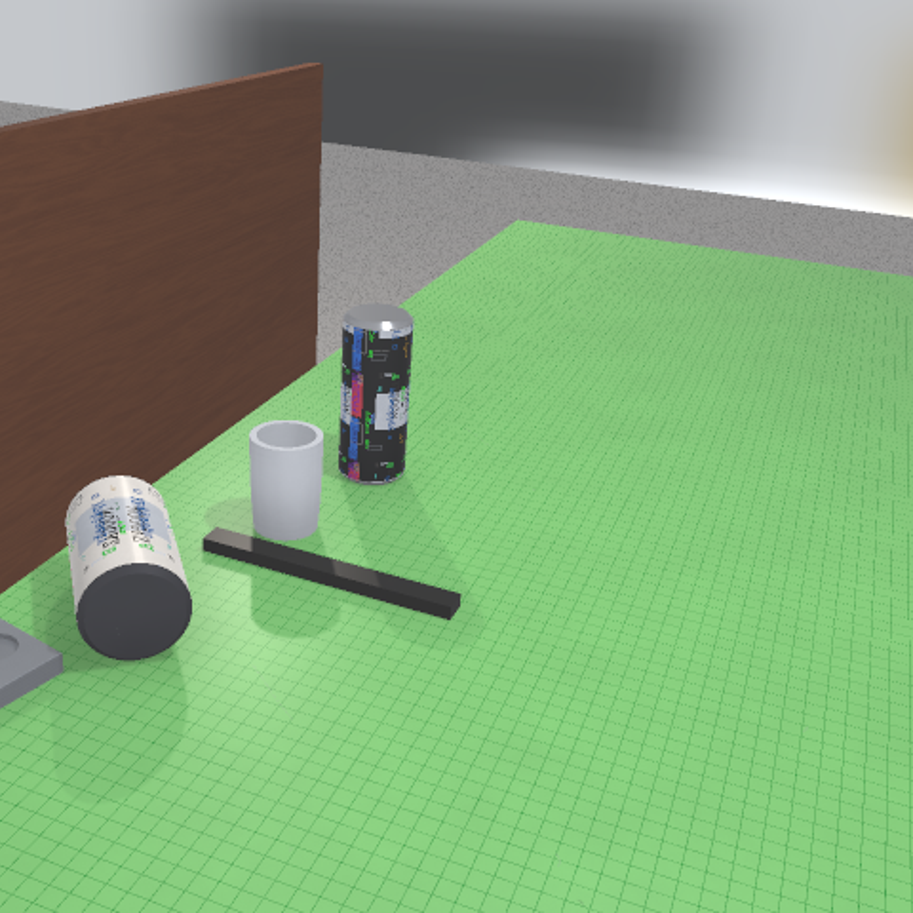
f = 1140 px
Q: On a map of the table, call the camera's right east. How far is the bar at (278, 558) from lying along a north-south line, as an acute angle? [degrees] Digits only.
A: 71
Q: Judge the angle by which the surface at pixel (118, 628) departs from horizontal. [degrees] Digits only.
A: 90
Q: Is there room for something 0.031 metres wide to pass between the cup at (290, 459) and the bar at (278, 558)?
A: Nope
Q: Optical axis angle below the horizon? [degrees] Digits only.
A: 25
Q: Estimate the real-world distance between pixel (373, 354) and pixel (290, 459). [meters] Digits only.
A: 0.114
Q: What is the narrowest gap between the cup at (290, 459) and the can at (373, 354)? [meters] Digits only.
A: 0.057
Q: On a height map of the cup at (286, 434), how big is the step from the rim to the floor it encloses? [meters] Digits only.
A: 0.064
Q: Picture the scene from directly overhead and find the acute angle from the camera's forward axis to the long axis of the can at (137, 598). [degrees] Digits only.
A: 22
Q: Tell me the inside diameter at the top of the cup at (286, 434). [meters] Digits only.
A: 0.042
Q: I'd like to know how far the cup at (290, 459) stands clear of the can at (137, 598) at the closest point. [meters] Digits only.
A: 0.066
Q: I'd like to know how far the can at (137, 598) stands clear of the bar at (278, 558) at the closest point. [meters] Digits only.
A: 0.028
